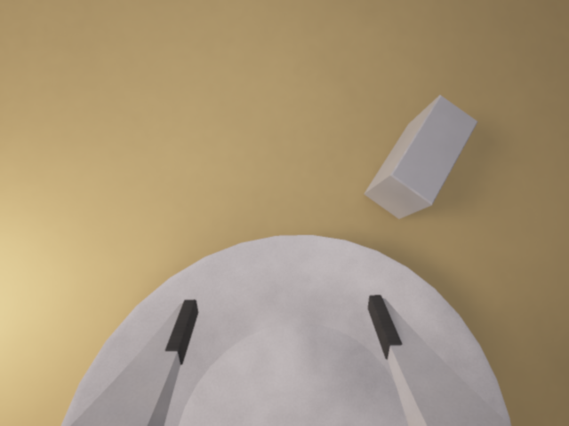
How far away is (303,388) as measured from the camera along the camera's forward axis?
0.182 metres

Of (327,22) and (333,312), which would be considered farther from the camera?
(327,22)

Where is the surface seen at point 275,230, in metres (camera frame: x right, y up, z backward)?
(-0.006, -0.011, -0.205)

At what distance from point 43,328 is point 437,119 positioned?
0.252 meters

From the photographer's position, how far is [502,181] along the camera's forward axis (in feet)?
0.794

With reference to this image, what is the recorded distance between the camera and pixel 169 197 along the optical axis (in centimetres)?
19.8

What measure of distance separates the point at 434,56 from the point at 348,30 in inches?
2.87

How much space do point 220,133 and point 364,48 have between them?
13.3cm

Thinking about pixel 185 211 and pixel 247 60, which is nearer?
pixel 185 211

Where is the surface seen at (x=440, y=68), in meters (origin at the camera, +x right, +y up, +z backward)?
(0.124, 0.115, -0.257)

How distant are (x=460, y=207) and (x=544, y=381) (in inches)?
4.87

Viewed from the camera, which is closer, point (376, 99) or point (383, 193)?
point (383, 193)

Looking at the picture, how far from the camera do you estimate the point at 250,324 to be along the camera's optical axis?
183 mm

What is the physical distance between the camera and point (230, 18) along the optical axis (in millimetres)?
236

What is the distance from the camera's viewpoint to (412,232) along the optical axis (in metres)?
0.220

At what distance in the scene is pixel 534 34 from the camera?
284 millimetres

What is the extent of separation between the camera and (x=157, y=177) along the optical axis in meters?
0.200

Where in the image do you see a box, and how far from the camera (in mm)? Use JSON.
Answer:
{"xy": [421, 159], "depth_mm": 189}
